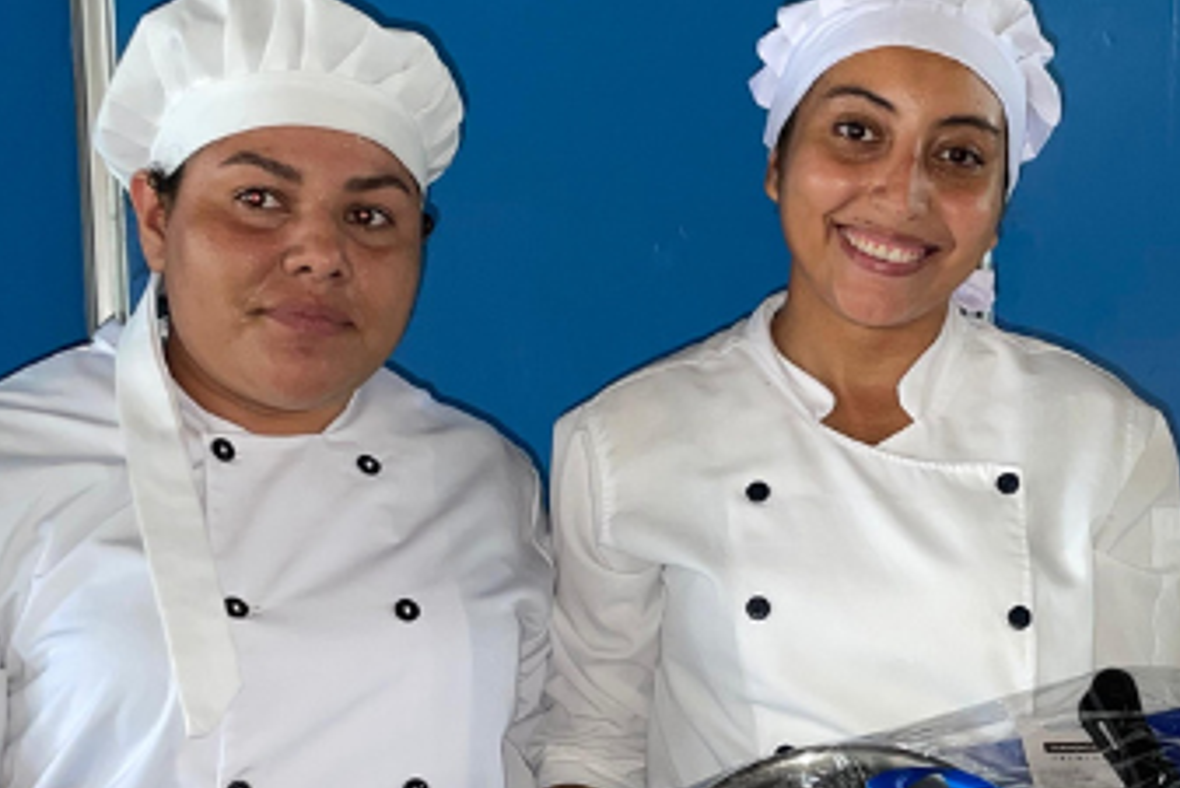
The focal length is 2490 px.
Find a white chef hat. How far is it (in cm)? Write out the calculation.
Position in the image: (274, 78)
Edge pixels: (113, 75), (456, 85)
Size in pixels = √((456 − 113)² + (85 − 75)²) = 343 px
True size ≈ 21.3 cm
Distance from the camera = focal length × true size / size in pixels = 2490 × 21.3 / 343 = 154.6 cm
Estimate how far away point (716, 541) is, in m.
1.66
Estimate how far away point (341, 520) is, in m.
1.59
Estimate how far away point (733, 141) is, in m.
2.45
